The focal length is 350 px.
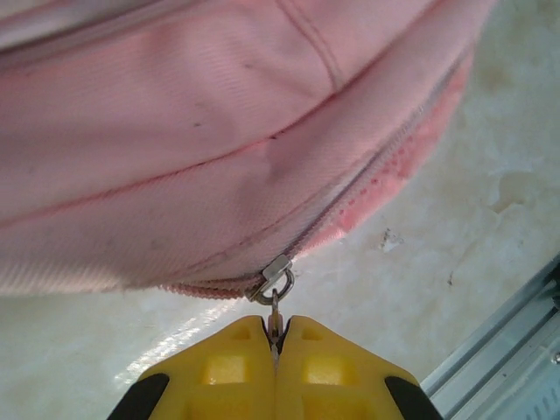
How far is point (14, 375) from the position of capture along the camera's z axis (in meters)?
0.147

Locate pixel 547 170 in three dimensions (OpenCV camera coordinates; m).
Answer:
(0.204, -0.032, 0.254)

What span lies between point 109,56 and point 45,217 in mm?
72

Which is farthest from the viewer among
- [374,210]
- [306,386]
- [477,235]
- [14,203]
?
[477,235]

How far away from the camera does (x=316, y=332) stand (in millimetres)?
83

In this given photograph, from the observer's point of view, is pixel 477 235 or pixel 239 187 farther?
pixel 477 235

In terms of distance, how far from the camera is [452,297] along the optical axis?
0.234 metres

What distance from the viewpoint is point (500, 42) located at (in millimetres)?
225

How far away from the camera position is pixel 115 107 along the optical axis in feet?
0.479

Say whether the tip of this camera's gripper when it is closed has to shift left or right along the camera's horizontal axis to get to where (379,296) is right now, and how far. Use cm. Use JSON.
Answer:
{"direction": "right", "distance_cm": 6.4}

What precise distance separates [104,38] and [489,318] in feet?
0.966

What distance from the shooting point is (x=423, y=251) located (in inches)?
8.66

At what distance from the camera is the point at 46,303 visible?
149mm

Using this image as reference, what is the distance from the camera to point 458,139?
0.723ft

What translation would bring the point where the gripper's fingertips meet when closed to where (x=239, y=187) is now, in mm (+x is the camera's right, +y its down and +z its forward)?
(-17, -46, 69)

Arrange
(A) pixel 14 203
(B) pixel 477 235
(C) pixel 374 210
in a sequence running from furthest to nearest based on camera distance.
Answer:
(B) pixel 477 235, (C) pixel 374 210, (A) pixel 14 203

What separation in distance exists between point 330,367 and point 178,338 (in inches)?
4.71

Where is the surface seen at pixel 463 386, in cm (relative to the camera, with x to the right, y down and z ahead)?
(13.7, 12.5, 24.6)

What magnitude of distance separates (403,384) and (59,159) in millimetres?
146

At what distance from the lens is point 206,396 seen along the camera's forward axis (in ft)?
0.190

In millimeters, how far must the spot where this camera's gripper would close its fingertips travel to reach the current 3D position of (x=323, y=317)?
112

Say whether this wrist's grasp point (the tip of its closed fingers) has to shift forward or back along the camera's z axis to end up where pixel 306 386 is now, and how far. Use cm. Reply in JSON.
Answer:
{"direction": "back", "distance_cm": 3.4}

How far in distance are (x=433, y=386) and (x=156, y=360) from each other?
188mm

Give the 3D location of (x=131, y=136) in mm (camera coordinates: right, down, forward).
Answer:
(-62, -33, 148)

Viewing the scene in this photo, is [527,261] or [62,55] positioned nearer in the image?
[62,55]

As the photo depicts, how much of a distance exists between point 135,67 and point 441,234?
201 millimetres
